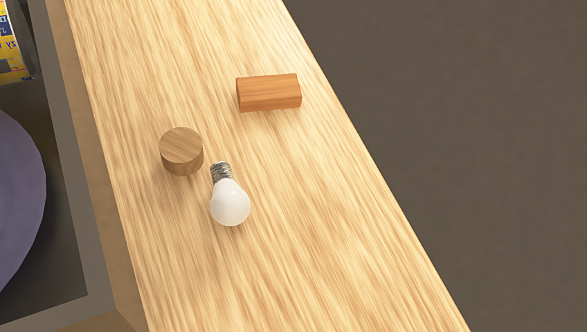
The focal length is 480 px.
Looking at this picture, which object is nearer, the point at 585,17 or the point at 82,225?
the point at 82,225

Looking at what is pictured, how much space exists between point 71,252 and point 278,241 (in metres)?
0.152

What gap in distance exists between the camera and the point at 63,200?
366 millimetres

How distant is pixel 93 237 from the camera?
234 mm

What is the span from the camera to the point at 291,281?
0.356 meters

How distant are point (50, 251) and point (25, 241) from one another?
21mm

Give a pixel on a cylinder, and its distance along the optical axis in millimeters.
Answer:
[181,151], 378 millimeters

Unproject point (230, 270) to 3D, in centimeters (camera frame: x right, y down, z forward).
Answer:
(-4.7, 7.8, 35.5)

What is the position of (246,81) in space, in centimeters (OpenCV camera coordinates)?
(-4.2, -7.5, 42.6)

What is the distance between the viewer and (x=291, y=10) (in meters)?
1.661

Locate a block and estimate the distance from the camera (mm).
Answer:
[268, 93], 422 mm

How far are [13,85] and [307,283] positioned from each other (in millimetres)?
306

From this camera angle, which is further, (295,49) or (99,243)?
(295,49)

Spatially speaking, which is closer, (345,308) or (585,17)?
(345,308)

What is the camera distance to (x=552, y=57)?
1.674 metres

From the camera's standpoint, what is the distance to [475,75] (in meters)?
1.593

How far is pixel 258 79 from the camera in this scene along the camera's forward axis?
1.407 ft

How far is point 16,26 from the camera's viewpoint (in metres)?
0.332

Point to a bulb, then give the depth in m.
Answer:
[228, 196], 0.352 m

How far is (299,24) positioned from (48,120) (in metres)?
1.326
